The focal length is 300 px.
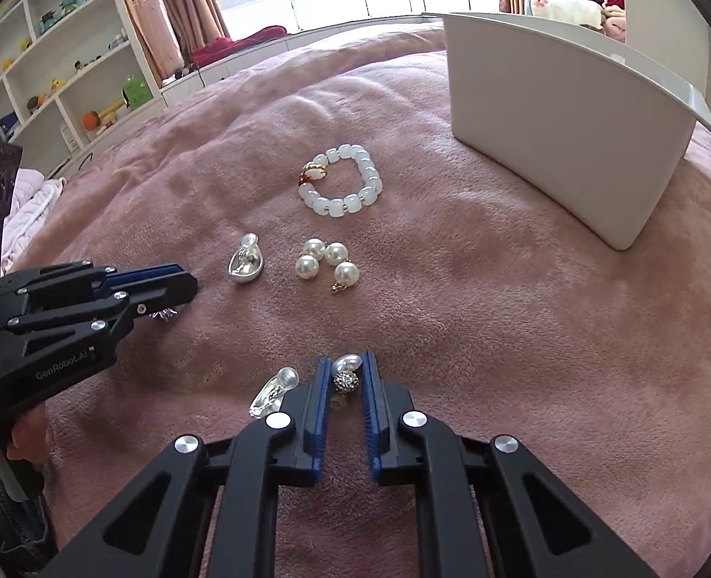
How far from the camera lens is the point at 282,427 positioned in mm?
71

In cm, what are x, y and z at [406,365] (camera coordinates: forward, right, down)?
(11.6, 2.1, 3.0)

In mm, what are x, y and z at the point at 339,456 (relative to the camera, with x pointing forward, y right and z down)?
(102, -6, 65)

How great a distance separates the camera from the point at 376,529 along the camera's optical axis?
8.2 cm

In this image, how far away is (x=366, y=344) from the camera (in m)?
0.123

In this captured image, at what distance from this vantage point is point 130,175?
0.253 meters

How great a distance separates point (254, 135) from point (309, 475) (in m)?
0.258

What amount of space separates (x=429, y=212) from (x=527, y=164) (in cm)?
7.6

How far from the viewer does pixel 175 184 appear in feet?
0.708

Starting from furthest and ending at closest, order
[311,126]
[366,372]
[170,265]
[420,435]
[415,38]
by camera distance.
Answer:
1. [415,38]
2. [311,126]
3. [170,265]
4. [366,372]
5. [420,435]

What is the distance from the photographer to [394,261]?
143 millimetres

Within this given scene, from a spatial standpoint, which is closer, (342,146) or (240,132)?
(342,146)

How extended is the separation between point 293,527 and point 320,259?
124mm

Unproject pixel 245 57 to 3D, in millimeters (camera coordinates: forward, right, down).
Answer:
(1096, -553, -1180)

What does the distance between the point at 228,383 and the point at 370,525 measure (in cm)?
8.8

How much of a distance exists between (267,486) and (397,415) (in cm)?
4.2

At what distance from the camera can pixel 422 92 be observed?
0.236m

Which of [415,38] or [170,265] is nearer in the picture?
[170,265]

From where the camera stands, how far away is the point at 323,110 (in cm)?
23.1

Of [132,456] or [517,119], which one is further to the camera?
[517,119]

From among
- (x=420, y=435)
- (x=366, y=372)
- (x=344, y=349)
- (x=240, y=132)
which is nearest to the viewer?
(x=420, y=435)

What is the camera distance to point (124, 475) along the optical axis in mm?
98

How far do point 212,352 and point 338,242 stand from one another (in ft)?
0.275
